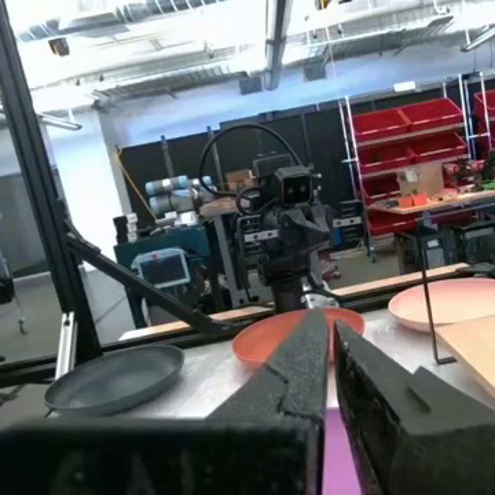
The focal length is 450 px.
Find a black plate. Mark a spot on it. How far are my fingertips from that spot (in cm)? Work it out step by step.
Where the fingertips would meet: at (322, 326), depth ≈ 10.9 cm
Black plate: at (127, 377), depth ≈ 66.2 cm
Ahead = object depth - fingertip depth = 66.2 - 10.9 = 55.3 cm
Right of the fingertips ≈ -23.7 cm
Down from the fingertips ≈ 17.1 cm
Straight-line distance = √(ahead² + right² + down²) = √(55.3² + (-23.7)² + 17.1²) = 62.5 cm
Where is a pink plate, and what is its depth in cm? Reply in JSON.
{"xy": [465, 297], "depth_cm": 70.5}
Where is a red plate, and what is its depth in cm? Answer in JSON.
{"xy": [260, 337], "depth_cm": 68.0}
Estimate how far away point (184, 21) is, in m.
3.865
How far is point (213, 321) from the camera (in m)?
0.766
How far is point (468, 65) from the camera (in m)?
4.506
